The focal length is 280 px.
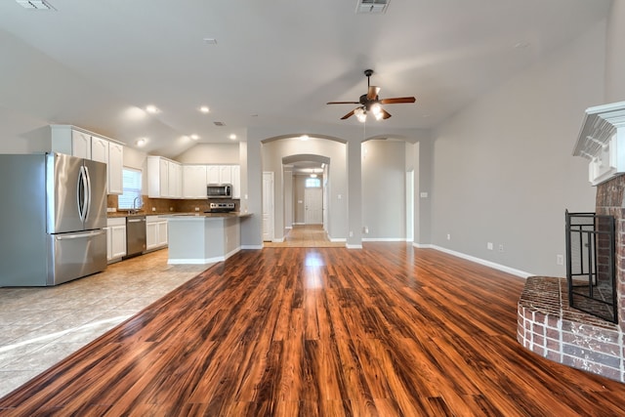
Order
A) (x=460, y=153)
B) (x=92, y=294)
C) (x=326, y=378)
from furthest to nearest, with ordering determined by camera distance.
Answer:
(x=460, y=153)
(x=92, y=294)
(x=326, y=378)

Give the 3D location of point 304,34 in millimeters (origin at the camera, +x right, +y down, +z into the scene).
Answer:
(-95, -1980, 3217)

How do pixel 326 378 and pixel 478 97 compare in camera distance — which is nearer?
pixel 326 378

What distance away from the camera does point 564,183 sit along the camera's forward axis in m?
3.38

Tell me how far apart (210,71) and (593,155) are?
4.44 m

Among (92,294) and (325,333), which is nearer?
(325,333)

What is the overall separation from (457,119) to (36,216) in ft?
24.0

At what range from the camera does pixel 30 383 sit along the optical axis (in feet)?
5.58

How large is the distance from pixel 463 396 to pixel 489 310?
1.59m

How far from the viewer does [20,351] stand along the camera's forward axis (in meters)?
2.09

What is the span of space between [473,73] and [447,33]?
4.27 ft

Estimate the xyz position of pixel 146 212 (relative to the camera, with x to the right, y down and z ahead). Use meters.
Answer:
(-4.44, 0.10, 7.58)

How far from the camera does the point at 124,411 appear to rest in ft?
4.76

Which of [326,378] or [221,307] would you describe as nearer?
[326,378]

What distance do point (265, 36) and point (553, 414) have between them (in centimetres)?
395

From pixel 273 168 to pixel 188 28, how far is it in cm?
553

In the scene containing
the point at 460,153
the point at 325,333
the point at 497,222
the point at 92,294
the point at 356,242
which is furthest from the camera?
the point at 356,242

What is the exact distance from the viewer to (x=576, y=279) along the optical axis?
105 inches

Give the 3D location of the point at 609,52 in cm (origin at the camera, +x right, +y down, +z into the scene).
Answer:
(292, -153, 277)

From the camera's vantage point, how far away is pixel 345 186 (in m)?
8.46

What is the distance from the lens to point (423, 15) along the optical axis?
2.87 meters

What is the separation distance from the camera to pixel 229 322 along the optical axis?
8.45ft

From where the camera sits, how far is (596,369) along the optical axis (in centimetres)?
179
